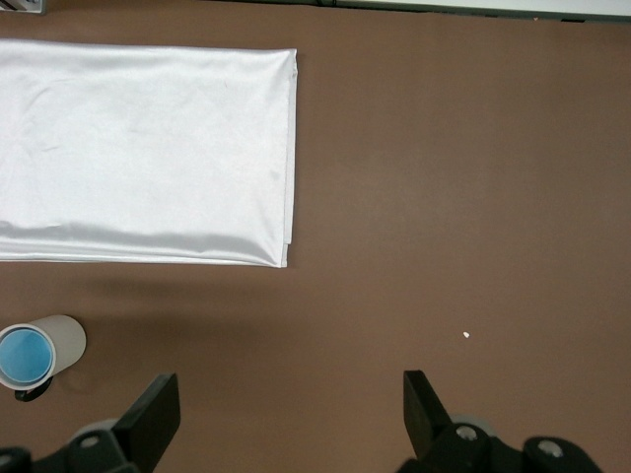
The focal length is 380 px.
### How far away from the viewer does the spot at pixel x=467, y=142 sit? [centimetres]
62.1 centimetres

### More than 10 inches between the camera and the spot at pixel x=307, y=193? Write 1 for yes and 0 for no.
1

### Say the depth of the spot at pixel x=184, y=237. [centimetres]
61.3 centimetres

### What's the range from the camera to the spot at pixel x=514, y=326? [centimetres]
62.4 centimetres

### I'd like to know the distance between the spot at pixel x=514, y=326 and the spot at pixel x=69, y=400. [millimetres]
743 millimetres

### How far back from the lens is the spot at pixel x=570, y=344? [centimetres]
62.4 centimetres

